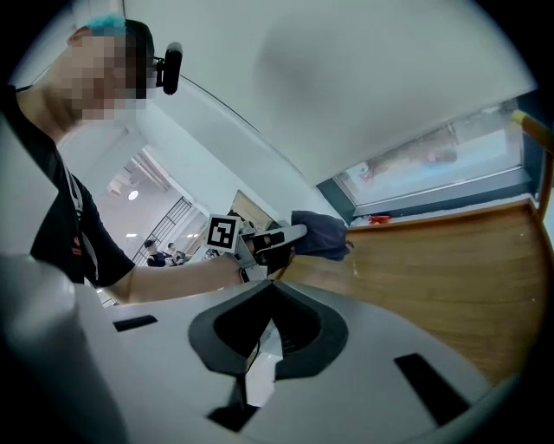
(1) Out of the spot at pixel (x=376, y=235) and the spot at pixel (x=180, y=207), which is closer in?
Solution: Closer: the spot at pixel (x=376, y=235)
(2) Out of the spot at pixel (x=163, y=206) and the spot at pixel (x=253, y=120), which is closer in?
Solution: Closer: the spot at pixel (x=253, y=120)
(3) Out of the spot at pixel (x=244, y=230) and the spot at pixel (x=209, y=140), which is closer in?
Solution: Closer: the spot at pixel (x=244, y=230)
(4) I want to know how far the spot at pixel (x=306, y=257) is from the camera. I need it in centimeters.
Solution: The camera is 43.3 cm from the spot at pixel (x=306, y=257).
